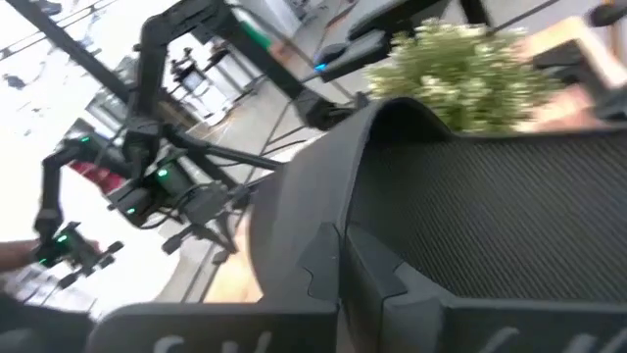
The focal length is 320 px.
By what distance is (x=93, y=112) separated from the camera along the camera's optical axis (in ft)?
12.491

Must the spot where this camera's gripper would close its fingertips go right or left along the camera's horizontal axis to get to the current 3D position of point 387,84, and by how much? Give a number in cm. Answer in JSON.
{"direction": "right", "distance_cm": 7.8}

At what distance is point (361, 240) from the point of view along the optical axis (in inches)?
3.47

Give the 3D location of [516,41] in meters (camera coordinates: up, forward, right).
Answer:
(0.146, 0.337, 0.222)

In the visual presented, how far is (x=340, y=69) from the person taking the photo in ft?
3.402

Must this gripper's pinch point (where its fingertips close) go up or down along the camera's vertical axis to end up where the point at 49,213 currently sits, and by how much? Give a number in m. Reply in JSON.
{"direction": "down", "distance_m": 0.081}

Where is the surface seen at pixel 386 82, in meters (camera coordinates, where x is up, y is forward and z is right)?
(0.110, 0.364, 0.088)

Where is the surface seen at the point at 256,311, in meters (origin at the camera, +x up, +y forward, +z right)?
(-0.015, 0.034, -0.006)

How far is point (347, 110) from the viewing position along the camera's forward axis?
60.9cm

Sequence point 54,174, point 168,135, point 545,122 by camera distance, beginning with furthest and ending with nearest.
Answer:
point 54,174, point 168,135, point 545,122

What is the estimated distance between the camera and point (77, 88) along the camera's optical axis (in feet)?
12.228

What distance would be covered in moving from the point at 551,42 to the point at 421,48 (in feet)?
1.125

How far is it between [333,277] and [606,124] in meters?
0.478

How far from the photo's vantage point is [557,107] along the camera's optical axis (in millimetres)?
439

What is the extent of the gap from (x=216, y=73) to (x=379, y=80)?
5.274m

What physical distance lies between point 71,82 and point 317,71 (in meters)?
3.924

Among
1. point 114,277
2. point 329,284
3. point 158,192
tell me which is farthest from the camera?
point 114,277

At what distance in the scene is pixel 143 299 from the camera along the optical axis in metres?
3.084

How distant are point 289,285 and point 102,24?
517.2 centimetres

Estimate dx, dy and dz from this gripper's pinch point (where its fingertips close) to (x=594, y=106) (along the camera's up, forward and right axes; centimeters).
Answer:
(10.9, 28.7, 34.8)

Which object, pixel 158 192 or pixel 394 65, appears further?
pixel 158 192

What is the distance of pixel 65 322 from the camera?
1.137m

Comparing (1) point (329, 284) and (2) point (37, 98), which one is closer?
(1) point (329, 284)

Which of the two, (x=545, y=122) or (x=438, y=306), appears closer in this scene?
(x=438, y=306)

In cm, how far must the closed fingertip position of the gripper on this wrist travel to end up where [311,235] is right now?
1.5

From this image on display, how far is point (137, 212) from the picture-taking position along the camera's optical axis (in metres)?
0.557

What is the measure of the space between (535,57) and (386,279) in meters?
0.609
